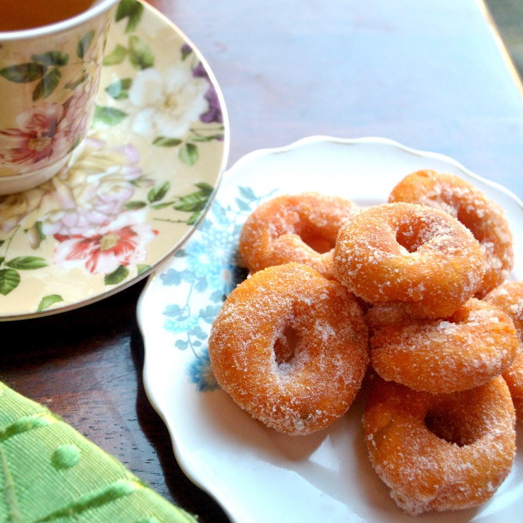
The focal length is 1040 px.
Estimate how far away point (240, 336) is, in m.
0.360
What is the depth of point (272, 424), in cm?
35.3
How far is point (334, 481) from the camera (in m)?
0.354
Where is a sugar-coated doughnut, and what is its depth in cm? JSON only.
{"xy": [290, 348], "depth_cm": 37.8}
